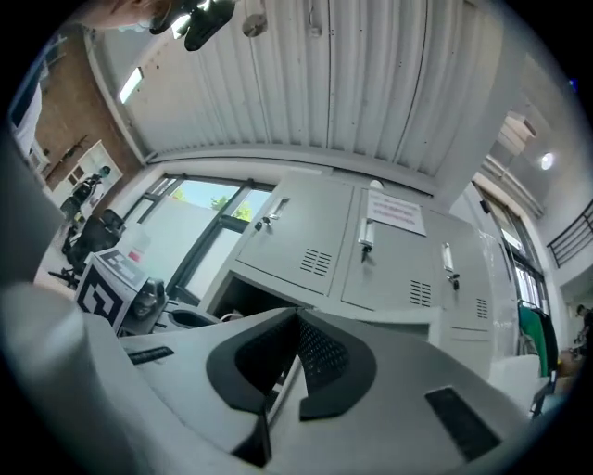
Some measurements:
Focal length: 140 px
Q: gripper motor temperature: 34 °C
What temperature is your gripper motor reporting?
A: 34 °C
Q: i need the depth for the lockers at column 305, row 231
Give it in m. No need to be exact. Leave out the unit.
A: 0.40
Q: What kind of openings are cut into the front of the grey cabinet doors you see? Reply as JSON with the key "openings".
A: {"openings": "rows of short vent slots"}
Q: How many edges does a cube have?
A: A cube has 12 edges.
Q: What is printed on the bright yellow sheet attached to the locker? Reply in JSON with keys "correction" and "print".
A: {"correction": "the sheet is white, not bright yellow", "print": "reddish or pink text, too blurry to read"}
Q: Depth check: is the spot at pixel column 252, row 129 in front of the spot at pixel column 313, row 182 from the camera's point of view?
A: No
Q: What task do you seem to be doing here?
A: Possibly opening or reaching into a locker
